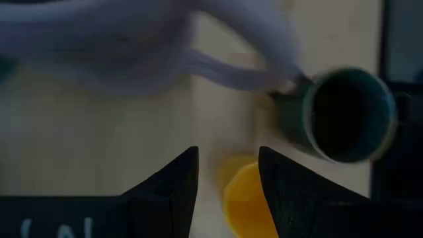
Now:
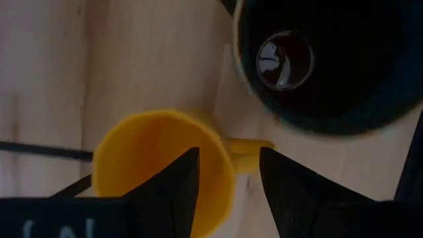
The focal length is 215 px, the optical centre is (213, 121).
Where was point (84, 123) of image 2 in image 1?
hidden
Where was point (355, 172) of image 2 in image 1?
[348, 181]
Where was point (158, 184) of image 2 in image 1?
on the gripper
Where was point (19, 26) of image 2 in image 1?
[107, 107]
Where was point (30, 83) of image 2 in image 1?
[114, 150]
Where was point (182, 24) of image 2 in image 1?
[230, 98]
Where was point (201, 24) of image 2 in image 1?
[242, 97]
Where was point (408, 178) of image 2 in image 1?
[377, 180]
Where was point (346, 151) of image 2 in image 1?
[340, 169]
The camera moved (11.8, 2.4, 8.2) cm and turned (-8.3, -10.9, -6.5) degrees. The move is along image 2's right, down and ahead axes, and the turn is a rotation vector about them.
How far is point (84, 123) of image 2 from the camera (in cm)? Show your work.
Same point in image 1: hidden, so can't triangulate
Depth by eye ≈ 22.9 cm
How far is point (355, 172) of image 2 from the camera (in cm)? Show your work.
Same point in image 1: (348, 181)
Lens distortion: small
With the camera's turn undone = (348, 181) rotated by (8.3, 10.9, 6.5) degrees = (399, 174)
Disparity in x = 399 - 355 = 44 px
Pixels from centre = 399 - 213 = 186 px
Depth = (focal length · move right - pixels from centre · move ahead) / disparity = (215 · 11.8 - 186 · 8.2) / 44 = (2537 - 1525.2) / 44 = 1011.8 / 44 = 23.0 cm
